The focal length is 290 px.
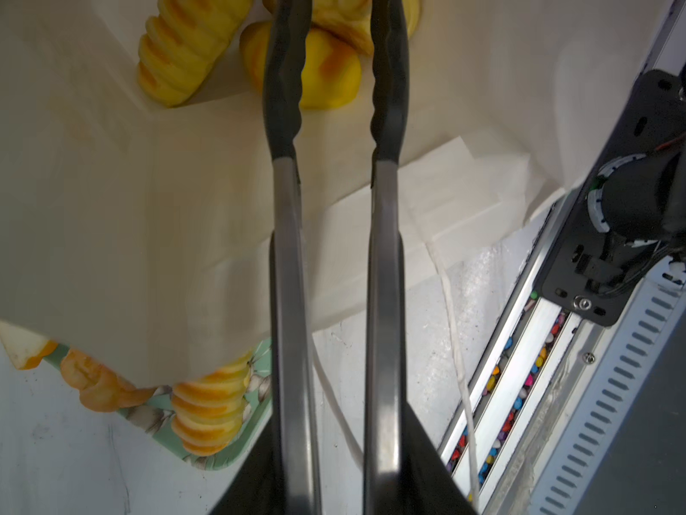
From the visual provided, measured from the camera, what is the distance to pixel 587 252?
0.252 meters

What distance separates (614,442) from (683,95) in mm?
288

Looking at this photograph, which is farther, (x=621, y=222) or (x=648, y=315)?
(x=648, y=315)

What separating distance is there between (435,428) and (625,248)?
0.227 m

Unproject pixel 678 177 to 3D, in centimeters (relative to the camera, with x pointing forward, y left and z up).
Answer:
(15.6, -18.3, 4.0)

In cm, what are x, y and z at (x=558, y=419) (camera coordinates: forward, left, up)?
(27.2, -20.2, -14.1)

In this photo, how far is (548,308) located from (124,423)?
1.476 feet

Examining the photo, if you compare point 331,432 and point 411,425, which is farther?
point 331,432

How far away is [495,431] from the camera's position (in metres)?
0.281

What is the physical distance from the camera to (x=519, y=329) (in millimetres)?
273

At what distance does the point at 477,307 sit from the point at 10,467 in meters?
0.546

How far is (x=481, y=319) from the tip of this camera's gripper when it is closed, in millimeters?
222

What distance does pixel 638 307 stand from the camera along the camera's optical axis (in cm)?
25.8

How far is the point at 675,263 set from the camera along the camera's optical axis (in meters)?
0.253

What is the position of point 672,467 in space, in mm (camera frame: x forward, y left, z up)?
(262, -299, -177)

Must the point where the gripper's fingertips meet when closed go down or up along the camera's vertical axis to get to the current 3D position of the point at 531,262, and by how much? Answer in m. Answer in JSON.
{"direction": "up", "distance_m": 0.045}

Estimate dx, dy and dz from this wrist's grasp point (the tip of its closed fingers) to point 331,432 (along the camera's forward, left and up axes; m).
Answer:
(0.199, 0.011, -0.115)

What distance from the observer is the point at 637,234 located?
0.217 m

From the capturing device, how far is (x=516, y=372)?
0.905 feet

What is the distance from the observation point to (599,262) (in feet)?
0.801

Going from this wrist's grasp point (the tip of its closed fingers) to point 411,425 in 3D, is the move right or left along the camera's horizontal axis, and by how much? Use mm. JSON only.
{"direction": "right", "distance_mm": 19}

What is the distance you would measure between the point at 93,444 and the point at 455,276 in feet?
1.396

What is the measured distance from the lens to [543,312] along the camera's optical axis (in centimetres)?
27.0

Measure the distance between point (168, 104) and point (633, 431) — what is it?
0.471 metres

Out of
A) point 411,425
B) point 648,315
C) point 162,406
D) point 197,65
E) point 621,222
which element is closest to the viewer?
point 411,425

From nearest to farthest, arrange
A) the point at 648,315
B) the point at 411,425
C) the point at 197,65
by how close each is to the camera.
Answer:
the point at 411,425
the point at 197,65
the point at 648,315

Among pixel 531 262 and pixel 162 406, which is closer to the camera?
pixel 531 262
